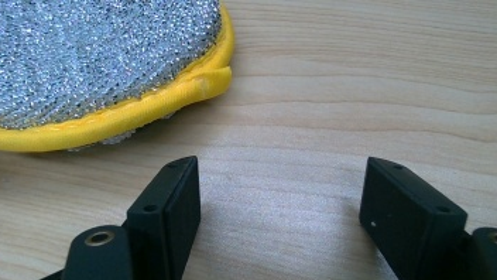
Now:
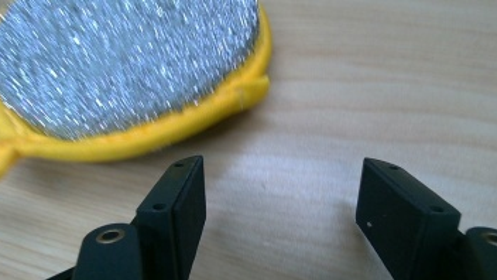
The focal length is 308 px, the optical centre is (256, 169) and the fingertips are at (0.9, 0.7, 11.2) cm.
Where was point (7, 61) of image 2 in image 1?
out of view
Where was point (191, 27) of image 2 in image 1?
[151, 19]
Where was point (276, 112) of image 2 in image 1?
[239, 105]
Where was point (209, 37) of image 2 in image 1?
[169, 28]
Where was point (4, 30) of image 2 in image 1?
out of view
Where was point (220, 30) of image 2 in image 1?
[181, 22]
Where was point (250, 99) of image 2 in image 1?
[212, 88]
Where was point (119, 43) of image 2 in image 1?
[74, 32]
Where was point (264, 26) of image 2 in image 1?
[226, 23]
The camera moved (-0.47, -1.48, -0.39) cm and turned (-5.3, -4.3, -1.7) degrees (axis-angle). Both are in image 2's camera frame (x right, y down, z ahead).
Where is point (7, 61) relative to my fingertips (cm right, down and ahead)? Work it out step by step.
In image 1: out of view, so can't triangulate
Depth ≈ 11.8 cm
Right of the camera = (x - centre x) · depth / focal length = (7 - 256) · 11.8 / 308 = -9.5 cm
Down from the camera = (y - centre y) · depth / focal length = (61 - 169) · 11.8 / 308 = -4.1 cm
Offset = (right, down, depth) - fingertips = (-9.5, -4.1, 11.8) - (0.9, 0.7, 11.2) = (-10.4, -4.8, 0.6) cm
Between the fingers? no
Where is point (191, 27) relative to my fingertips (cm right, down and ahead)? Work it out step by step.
In image 1: (151, 19)
Lens distortion: small
Corrected for the turn = (151, 19) rotated by (5.3, 4.3, 1.7) degrees = (177, -17)
Parallax in y = -17 - 27 = -44 px
Pixels from centre = -17 - 169 = -186 px
Depth = (focal length · move down - pixels from centre · move ahead) / parallax = (308 · (-1.48) - (-186) · (-0.39)) / (-44) = (-455.84 - 72.54) / (-44) = -528.38 / (-44) = 12.0 cm
Right of the camera = (x - centre x) · depth / focal length = (191 - 256) · 12.0 / 308 = -2.5 cm
Down from the camera = (y - centre y) · depth / focal length = (27 - 169) · 12.0 / 308 = -5.5 cm
Offset = (right, down, depth) - fingertips = (-2.5, -5.5, 12.0) - (0.9, 0.7, 11.2) = (-3.4, -6.2, 0.8) cm
Between the fingers? no
